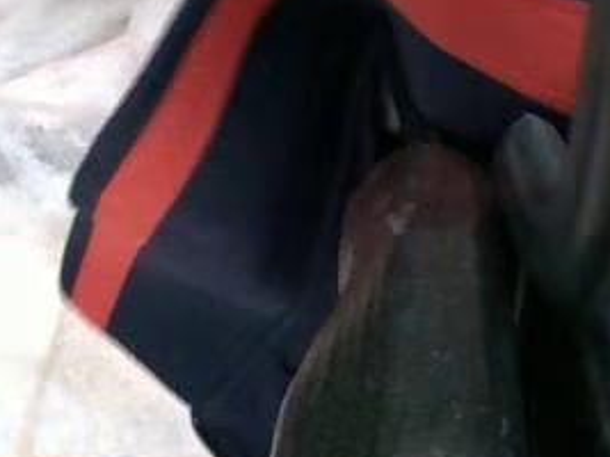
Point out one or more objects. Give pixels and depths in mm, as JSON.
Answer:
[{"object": "navy-and-red knitted garment", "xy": [270, 37], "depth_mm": 121}]

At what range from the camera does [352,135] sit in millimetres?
130

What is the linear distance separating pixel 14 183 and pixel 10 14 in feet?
0.682

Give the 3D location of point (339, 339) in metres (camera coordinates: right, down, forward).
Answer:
(0.003, 0.008, 0.067)

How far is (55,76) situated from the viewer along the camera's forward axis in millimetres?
973

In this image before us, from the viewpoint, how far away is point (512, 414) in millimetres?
60

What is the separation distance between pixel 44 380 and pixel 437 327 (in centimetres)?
81.3

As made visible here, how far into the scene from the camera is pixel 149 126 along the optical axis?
0.438ft

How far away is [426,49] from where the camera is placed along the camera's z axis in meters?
0.102

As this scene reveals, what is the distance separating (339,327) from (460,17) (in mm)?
45

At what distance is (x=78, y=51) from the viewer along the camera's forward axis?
0.988 metres

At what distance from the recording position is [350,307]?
2.72 inches

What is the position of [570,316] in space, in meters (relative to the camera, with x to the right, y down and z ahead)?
(0.019, 0.006, 0.065)

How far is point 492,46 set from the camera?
0.098 metres
